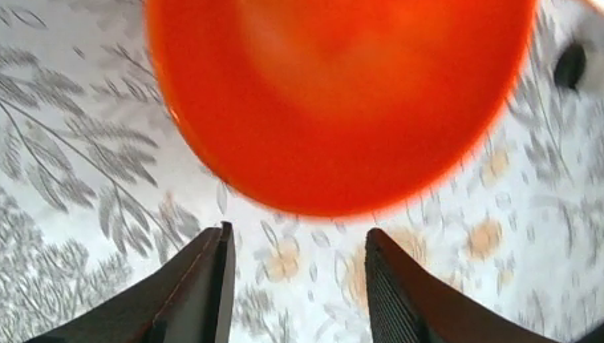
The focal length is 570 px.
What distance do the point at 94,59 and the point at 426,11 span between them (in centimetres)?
10.1

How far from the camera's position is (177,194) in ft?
0.648

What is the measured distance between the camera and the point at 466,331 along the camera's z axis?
0.257ft

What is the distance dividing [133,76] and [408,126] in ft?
0.287

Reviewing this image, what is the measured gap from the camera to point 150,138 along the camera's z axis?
0.187 m

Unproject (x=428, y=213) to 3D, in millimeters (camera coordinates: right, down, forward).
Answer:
(55, 18, 251)

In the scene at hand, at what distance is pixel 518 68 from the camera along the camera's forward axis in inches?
6.70

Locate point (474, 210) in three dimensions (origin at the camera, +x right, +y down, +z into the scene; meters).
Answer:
(0.080, 0.018, 0.263)

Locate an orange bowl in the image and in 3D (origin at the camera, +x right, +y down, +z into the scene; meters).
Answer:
[335,11], at (0.010, -0.047, 0.168)

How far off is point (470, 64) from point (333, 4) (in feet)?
0.152

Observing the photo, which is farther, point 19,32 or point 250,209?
point 250,209

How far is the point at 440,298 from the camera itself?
0.311ft

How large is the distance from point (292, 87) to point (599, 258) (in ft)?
0.781

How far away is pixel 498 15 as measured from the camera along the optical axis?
169mm

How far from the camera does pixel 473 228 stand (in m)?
0.266

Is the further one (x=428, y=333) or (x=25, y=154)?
(x=25, y=154)

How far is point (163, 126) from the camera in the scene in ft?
0.617

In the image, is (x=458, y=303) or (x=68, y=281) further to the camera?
(x=68, y=281)
